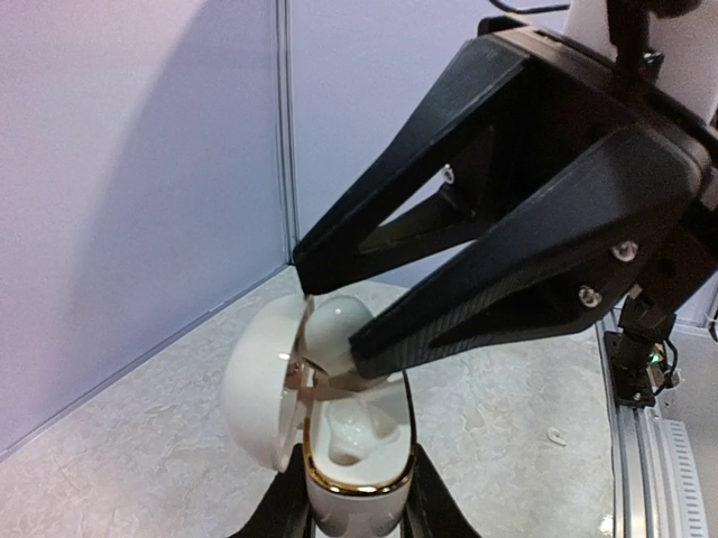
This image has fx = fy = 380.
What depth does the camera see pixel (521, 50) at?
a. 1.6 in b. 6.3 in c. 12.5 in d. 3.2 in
d

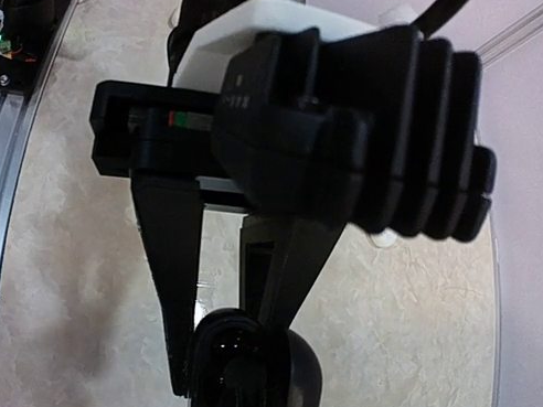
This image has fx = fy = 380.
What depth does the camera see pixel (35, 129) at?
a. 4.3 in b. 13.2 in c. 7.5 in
b

